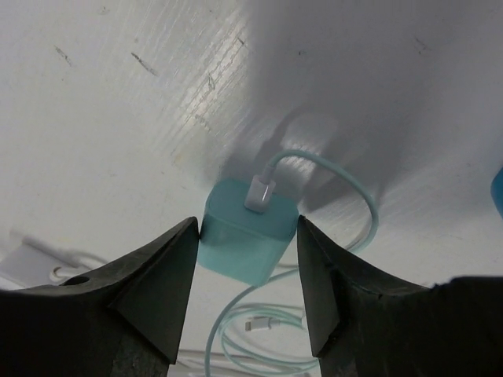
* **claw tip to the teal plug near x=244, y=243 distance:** 0.013 metres
